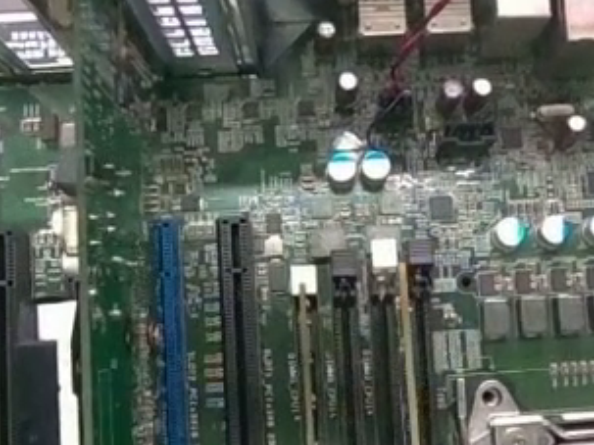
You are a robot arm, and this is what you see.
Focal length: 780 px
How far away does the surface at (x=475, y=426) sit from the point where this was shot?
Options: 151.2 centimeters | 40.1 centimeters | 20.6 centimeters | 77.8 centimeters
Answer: 20.6 centimeters
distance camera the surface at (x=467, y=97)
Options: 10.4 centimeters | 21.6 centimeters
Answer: 21.6 centimeters
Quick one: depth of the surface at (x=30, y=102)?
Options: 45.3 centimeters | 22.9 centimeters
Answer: 22.9 centimeters
